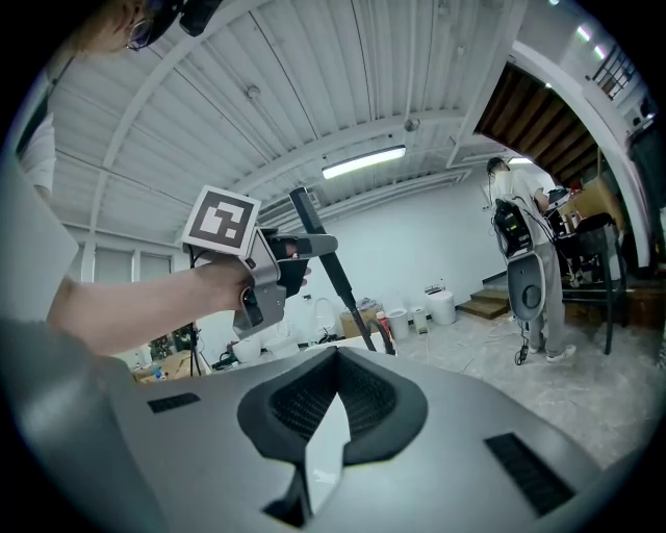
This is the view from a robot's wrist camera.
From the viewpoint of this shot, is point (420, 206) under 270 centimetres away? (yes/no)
No
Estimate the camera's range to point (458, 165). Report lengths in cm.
Close to 321 centimetres.
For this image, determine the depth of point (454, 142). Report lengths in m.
It's 2.69 metres away.
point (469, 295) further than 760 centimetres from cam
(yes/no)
No
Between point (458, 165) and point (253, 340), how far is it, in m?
Estimated: 7.69 metres.
